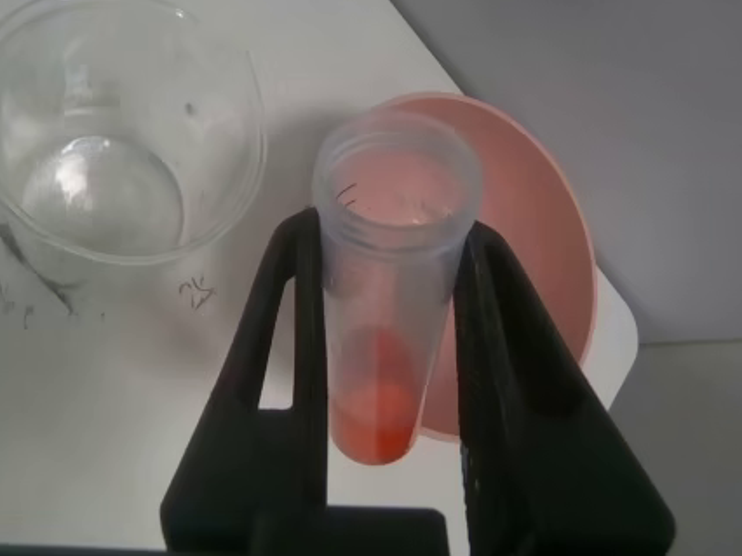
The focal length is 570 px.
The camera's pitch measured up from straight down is 30 deg.
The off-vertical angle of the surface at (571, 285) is 18 deg.
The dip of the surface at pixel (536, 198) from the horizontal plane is 73 deg.
